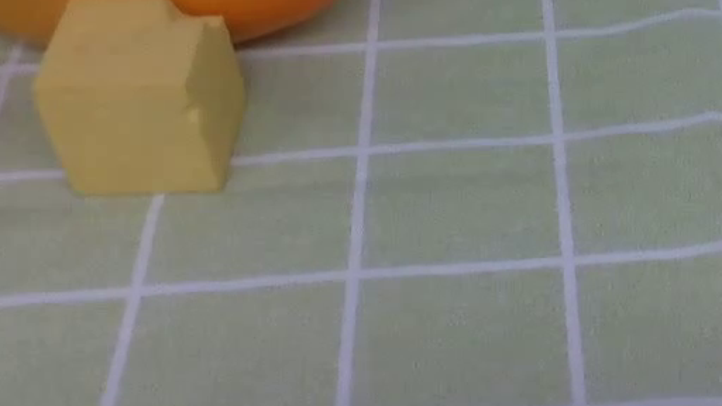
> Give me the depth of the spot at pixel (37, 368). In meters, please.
~0.301 m.
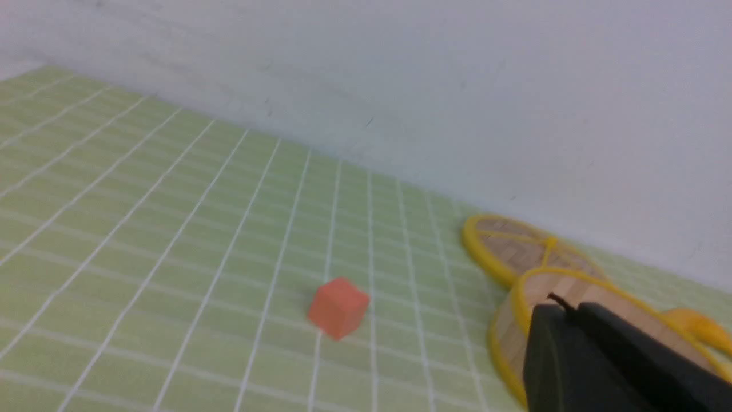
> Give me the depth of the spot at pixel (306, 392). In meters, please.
~0.374 m.
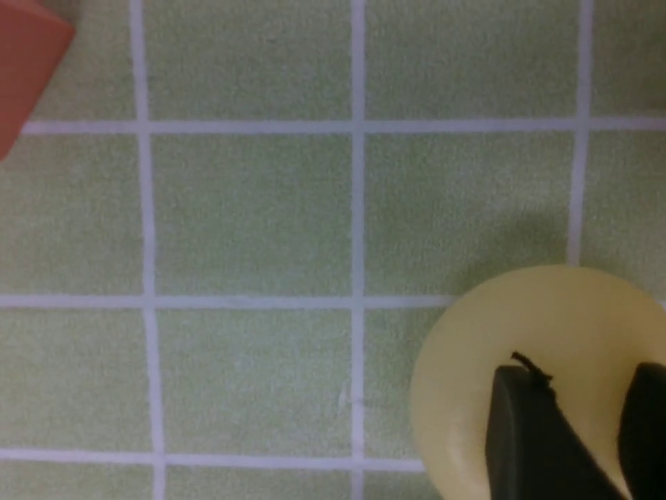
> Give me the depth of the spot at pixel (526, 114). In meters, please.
~0.140 m.
